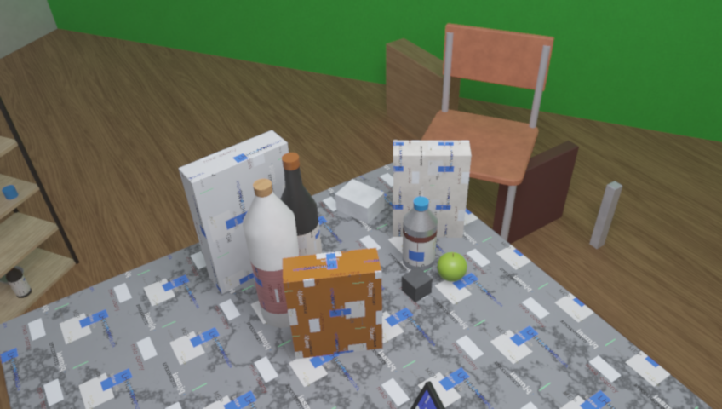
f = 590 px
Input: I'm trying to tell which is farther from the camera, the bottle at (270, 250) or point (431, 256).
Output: point (431, 256)
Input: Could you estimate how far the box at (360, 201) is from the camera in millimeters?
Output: 1329
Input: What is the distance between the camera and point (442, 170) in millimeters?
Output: 1184
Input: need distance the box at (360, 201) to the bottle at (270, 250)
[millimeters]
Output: 378
